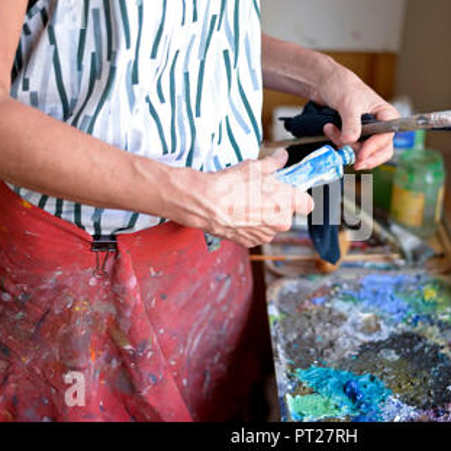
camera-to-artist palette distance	1.3m
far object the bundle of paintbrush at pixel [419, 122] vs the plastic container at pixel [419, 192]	the plastic container
